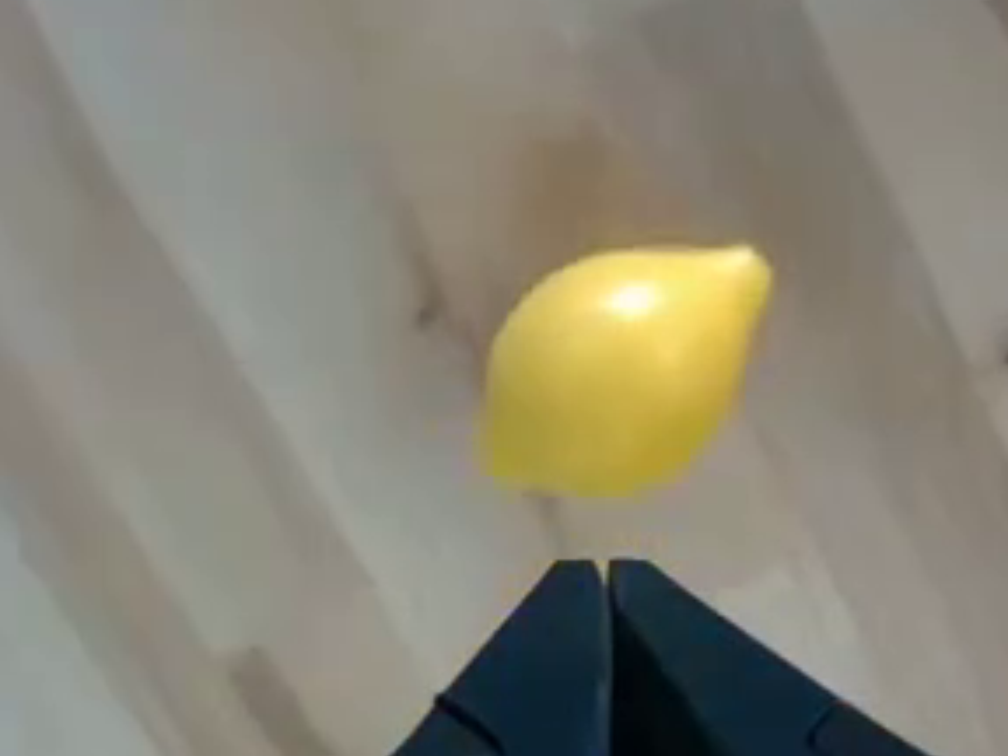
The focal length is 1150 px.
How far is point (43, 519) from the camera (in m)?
0.259
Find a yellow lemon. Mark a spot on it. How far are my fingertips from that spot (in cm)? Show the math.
Where the fingertips would meet: pixel (624, 625), depth ≈ 10.9 cm
Yellow lemon: pixel (617, 369), depth ≈ 20.0 cm
Forward = object depth - fingertip depth = 20.0 - 10.9 = 9.1 cm
Right of the fingertips ≈ 0.8 cm
Down from the fingertips ≈ -2.9 cm
Total distance = sqrt(forward^2 + right^2 + down^2) = sqrt(9.1^2 + 0.8^2 + (-2.9)^2) = 9.6 cm
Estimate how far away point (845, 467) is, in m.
0.239
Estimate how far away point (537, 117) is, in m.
0.224
